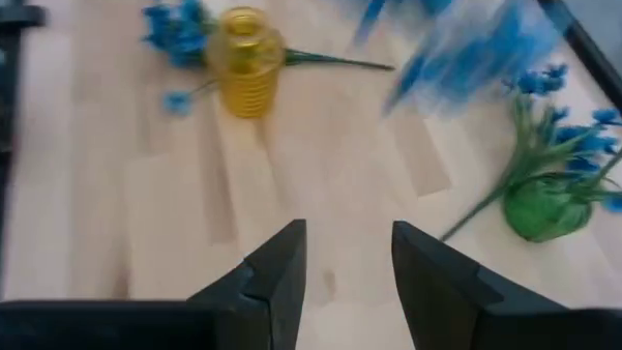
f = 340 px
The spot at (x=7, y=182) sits 0.30 meters from the camera.
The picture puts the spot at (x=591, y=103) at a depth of 0.46 meters.
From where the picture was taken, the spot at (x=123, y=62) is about 0.38 meters away.
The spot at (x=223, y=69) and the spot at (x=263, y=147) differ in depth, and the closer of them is the spot at (x=223, y=69).
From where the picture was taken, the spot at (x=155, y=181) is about 0.32 meters away.
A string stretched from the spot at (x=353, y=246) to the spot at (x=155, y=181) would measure 0.20 meters.
